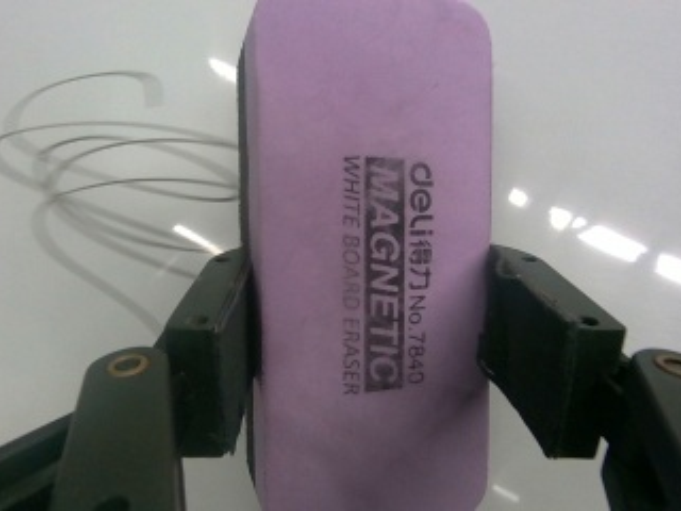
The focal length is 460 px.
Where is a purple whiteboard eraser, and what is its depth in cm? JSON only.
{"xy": [364, 101], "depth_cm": 8.2}
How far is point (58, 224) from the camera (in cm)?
14.3
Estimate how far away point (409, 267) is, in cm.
8.8
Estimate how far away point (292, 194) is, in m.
0.082
